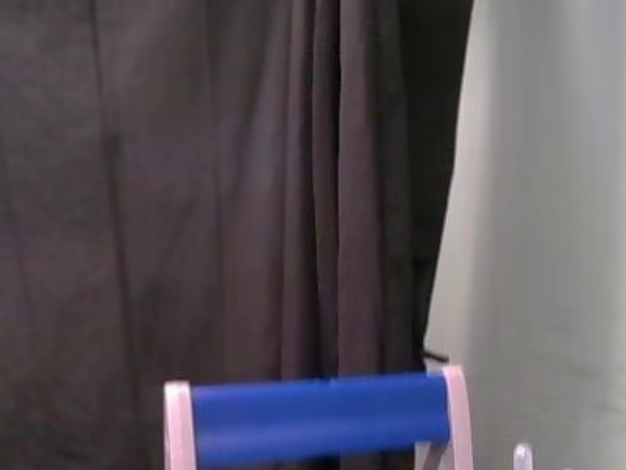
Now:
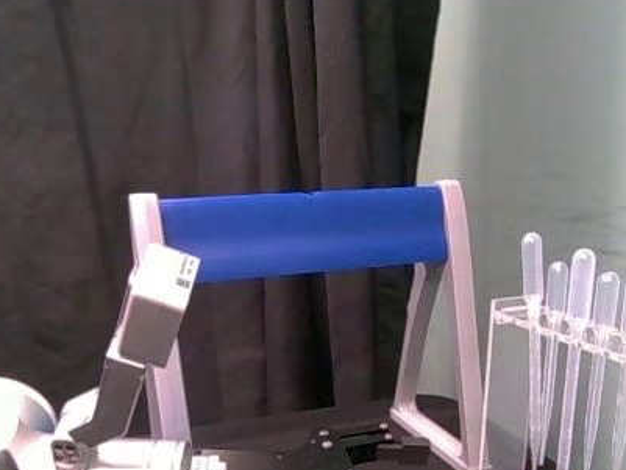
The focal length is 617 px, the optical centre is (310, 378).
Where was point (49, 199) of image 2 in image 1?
[84, 320]
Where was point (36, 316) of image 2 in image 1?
[62, 426]
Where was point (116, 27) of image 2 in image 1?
[158, 174]
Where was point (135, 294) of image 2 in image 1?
out of view
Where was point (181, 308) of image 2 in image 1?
out of view
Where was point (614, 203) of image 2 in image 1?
[611, 364]
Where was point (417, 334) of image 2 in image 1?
out of view
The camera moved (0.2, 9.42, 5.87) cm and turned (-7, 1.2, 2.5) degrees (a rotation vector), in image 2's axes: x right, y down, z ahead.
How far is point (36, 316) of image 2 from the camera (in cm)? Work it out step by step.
Same point in image 1: (62, 426)
Lens distortion: small
Corrected for the turn = (62, 426) rotated by (7, -1.2, -2.5) degrees = (48, 362)
Disparity in y = 362 − 316 = 46 px
Pixels from centre = 362 − 378 = -16 px
Depth = (focal length × move down − pixels from centre × move ahead) / disparity = (617 × 9.42 − (-16) × 5.87) / 46 = (5812.14 − (-93.92)) / 46 = 5906.06 / 46 = 128.4 cm
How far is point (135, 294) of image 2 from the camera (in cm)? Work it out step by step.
Same point in image 1: out of view, so can't triangulate
Estimated depth ≈ 26.0 cm
